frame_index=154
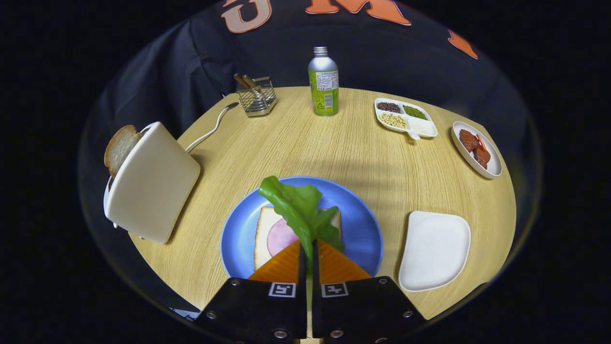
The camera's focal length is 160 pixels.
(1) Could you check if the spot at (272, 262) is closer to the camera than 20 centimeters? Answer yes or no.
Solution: yes
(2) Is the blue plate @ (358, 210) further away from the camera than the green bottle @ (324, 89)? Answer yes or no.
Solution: no
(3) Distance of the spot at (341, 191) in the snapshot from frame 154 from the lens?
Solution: 20.2 centimeters
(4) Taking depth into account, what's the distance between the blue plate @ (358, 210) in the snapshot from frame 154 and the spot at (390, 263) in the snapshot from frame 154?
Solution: 10.0 centimeters
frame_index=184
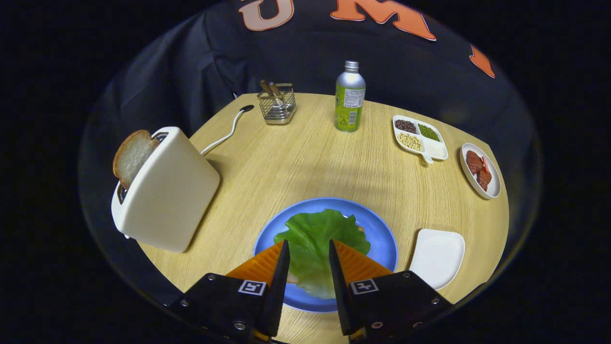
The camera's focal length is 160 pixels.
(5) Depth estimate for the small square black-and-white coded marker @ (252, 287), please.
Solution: 5.8 centimeters
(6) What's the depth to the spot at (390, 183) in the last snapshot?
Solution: 27.4 centimeters
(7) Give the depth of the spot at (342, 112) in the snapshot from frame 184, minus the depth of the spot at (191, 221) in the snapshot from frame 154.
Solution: 9.8 centimeters
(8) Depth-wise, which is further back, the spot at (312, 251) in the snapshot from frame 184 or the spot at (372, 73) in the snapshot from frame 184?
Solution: the spot at (372, 73) in the snapshot from frame 184
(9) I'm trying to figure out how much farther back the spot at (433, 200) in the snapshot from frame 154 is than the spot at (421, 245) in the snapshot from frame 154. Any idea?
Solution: 4.1 centimeters
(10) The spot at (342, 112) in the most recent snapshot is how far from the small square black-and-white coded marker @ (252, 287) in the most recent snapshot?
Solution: 36.3 centimeters
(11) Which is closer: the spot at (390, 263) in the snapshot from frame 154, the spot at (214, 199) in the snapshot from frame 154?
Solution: the spot at (390, 263) in the snapshot from frame 154
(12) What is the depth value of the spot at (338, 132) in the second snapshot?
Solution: 37.5 centimeters
